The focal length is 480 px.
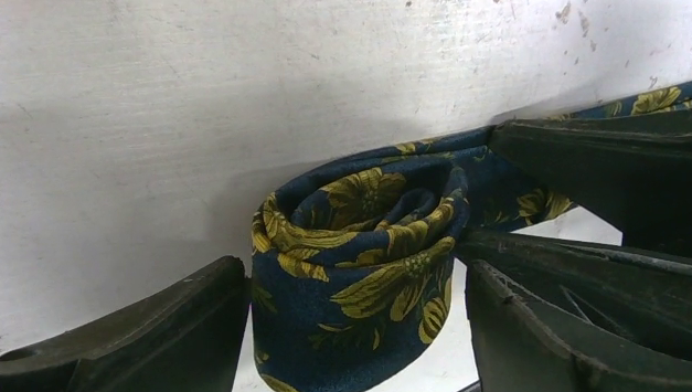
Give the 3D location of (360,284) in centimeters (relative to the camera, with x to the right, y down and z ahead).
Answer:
(0.4, 2.2, 11.8)

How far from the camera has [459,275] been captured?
23.1 centimetres

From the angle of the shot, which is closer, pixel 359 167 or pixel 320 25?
pixel 320 25

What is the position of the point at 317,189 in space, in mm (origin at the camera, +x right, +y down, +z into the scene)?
(-9, -2, 152)

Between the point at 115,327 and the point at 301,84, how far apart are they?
86 millimetres

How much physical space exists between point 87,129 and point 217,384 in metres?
0.071

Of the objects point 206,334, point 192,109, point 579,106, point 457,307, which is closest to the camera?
point 206,334

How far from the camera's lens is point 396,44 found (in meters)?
0.157

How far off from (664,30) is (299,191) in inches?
8.23

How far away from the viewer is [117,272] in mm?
142

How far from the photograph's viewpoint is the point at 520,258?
150mm

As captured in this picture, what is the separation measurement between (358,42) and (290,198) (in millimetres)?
52

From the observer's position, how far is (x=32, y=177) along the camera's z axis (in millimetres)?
120

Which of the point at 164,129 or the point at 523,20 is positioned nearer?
the point at 164,129

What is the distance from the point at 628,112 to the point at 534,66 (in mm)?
79

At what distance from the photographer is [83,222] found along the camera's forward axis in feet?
0.430

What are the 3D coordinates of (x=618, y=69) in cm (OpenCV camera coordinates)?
(13.2, -6.2, 22.6)

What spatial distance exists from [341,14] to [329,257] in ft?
0.240

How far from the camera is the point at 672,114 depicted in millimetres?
165

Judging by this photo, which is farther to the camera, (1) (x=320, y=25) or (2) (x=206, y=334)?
(1) (x=320, y=25)

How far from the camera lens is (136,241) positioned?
14.1cm

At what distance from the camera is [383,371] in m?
0.135

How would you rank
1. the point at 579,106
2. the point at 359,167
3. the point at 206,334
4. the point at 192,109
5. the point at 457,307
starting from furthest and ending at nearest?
the point at 457,307 → the point at 579,106 → the point at 359,167 → the point at 192,109 → the point at 206,334
